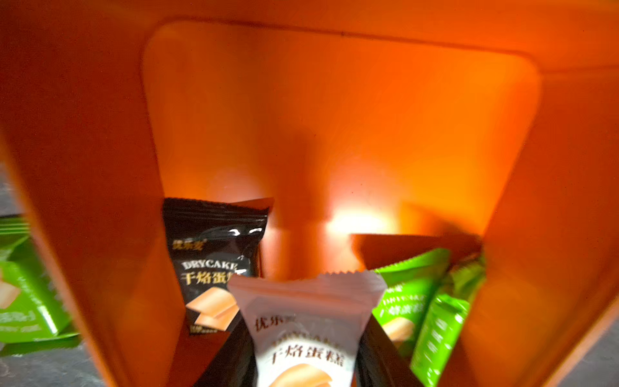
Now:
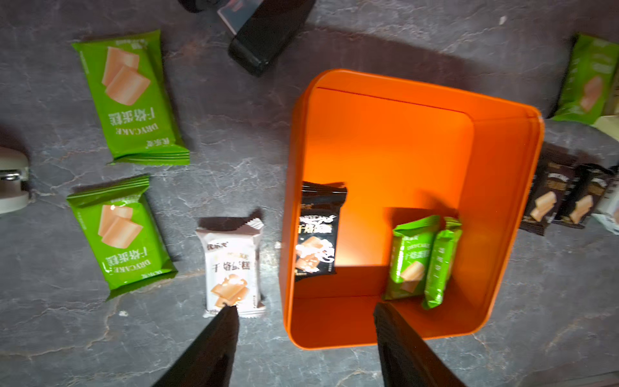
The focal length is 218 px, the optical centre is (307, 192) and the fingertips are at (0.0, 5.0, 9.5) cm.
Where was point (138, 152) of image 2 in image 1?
out of view
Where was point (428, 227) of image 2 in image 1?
[425, 269]
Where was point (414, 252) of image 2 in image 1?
[396, 307]
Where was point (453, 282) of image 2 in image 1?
[462, 359]
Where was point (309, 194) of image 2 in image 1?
[199, 224]
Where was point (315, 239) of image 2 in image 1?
[218, 291]
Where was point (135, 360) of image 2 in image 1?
out of view
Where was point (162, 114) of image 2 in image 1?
out of view
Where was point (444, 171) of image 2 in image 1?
[465, 172]
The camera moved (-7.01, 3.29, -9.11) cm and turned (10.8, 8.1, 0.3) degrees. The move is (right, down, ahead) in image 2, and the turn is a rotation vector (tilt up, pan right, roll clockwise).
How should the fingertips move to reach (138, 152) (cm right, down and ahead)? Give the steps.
In image 1: out of view, so can't triangulate
Depth ≈ 15.6 cm
Right of the camera ≈ -12.1 cm
Down from the camera ≈ -2.7 cm
From the fingertips = (right, down, depth) - fingertips = (-12.1, -2.7, 15.6) - (0.0, 5.0, 9.5) = (-12.1, -7.7, 6.1) cm
Between the fingers? no
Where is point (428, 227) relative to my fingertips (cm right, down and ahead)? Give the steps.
In image 1: (425, 269)
Lens distortion: small
Corrected for the turn = (425, 269) rotated by (-10.8, -8.1, -0.3) degrees = (396, 311)
Parallax in y = 311 - 227 = 84 px
Pixels from centre = 311 - 192 = 119 px
Depth = (focal length * move down - pixels from centre * move ahead) / parallax = (218 * 3.29 - 119 * (-9.11)) / 84 = (717.22 - (-1084.09)) / 84 = 1801.31 / 84 = 21.4 cm
Right of the camera = (x - centre x) * depth / focal length = (428 - 307) * 21.4 / 218 = 11.9 cm
Down from the camera = (y - centre y) * depth / focal length = (227 - 192) * 21.4 / 218 = 3.4 cm
From the fingertips = (right, down, depth) - fingertips = (11.9, 3.4, 21.4) - (0.0, 5.0, 9.5) = (11.9, -1.6, 11.9) cm
Between the fingers? no
